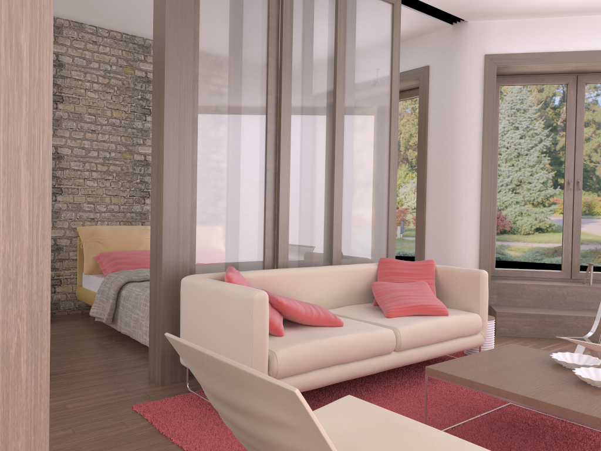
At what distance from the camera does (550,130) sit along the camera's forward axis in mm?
5733

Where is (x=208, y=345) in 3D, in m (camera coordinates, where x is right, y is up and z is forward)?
(-0.54, -0.70, 3.06)

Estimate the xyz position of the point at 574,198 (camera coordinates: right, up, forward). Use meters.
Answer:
(2.99, 0.30, 5.68)

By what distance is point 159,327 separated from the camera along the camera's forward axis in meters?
3.46

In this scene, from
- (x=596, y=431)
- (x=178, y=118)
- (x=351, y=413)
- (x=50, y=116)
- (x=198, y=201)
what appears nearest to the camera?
(x=50, y=116)

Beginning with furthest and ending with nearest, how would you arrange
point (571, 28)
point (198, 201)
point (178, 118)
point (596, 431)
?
point (571, 28)
point (198, 201)
point (178, 118)
point (596, 431)

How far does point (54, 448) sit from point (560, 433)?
102 inches

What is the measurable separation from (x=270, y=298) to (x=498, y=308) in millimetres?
3049

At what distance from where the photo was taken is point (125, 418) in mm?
2903

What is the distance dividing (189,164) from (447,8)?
10.7 feet

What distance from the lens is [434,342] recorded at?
3.62 meters

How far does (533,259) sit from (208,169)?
3.91 meters

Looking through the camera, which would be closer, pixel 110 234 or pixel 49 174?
pixel 49 174

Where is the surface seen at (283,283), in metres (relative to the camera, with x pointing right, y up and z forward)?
(-0.13, -0.42, 3.78)

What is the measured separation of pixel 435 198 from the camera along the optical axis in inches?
230

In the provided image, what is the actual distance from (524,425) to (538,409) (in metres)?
0.78

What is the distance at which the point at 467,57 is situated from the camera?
5.54m

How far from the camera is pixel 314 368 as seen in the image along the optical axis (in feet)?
9.62

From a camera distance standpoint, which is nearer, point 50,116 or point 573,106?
point 50,116

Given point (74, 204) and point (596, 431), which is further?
point (74, 204)

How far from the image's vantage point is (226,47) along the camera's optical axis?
12.6 ft

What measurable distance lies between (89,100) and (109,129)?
378 millimetres

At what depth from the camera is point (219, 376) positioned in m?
1.45
